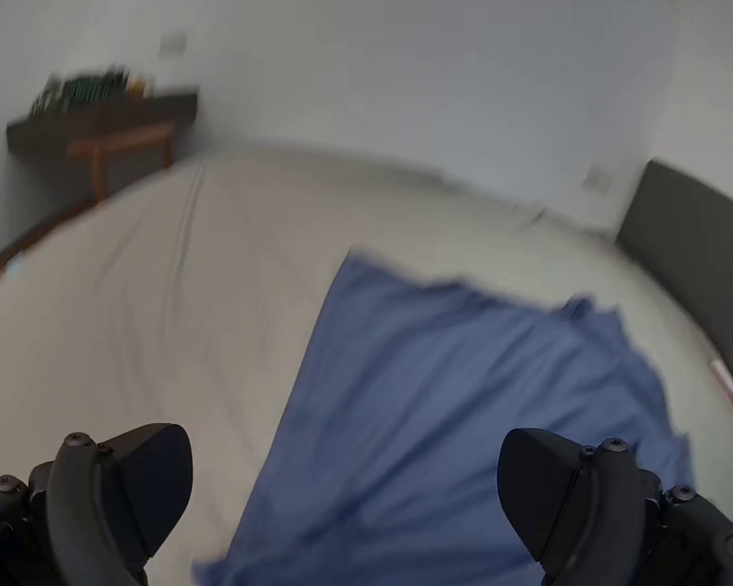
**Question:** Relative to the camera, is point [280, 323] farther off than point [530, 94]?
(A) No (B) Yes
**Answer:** (A) No

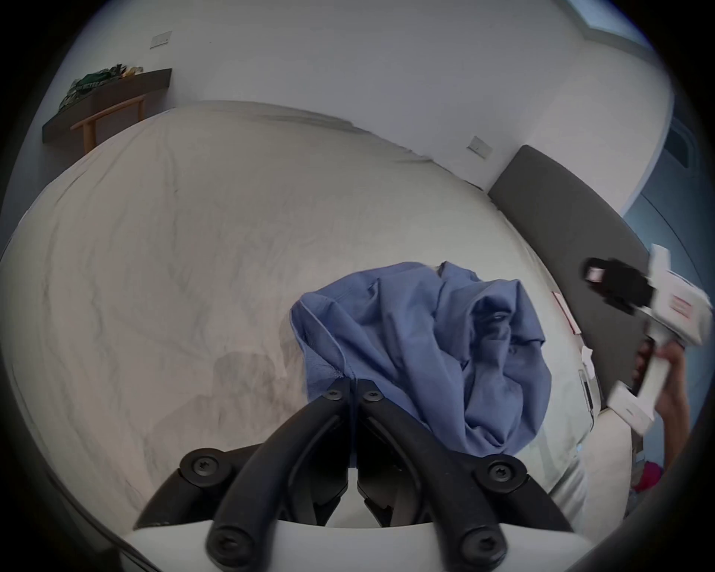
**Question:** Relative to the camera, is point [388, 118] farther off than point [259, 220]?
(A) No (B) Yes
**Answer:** (B) Yes

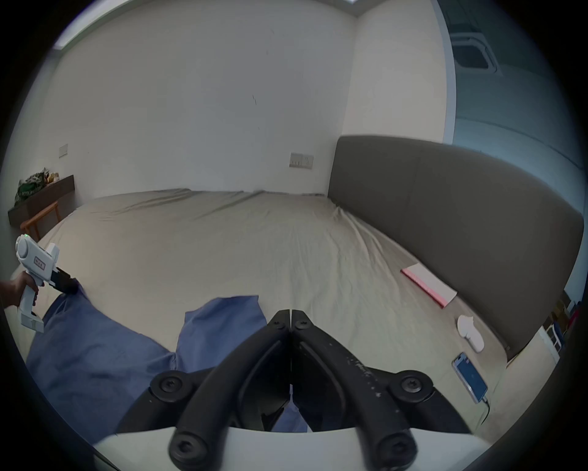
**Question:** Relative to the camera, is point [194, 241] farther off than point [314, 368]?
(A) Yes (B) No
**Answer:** (A) Yes

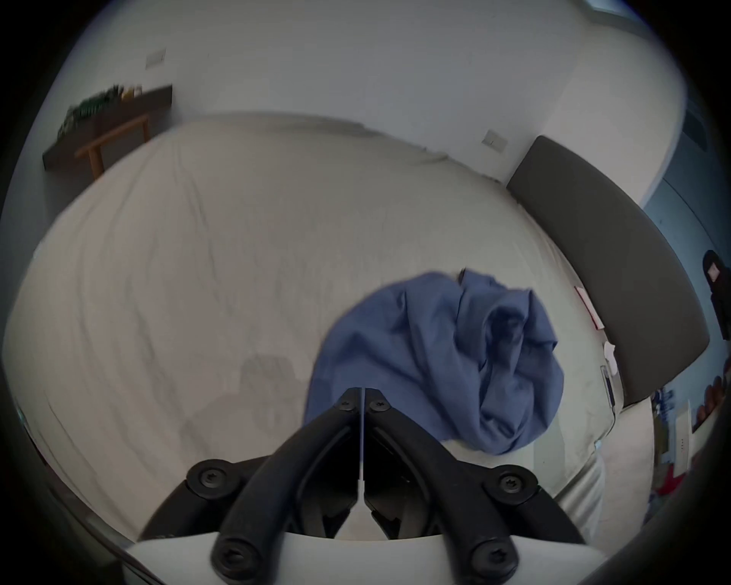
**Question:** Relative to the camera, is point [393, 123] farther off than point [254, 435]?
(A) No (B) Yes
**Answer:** (B) Yes

